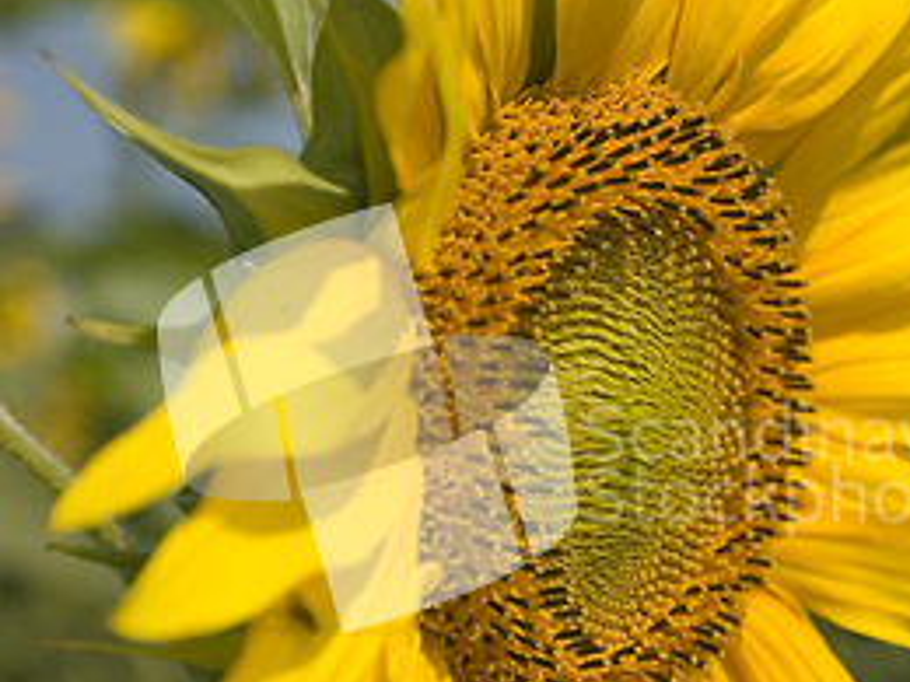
From the camera's point of view, which is nearer: the dark brown disc florets or the green foliage at [232, 176]? Use a full sentence. Looking at the dark brown disc florets and the green foliage at [232, 176], the camera sits closer to the green foliage.
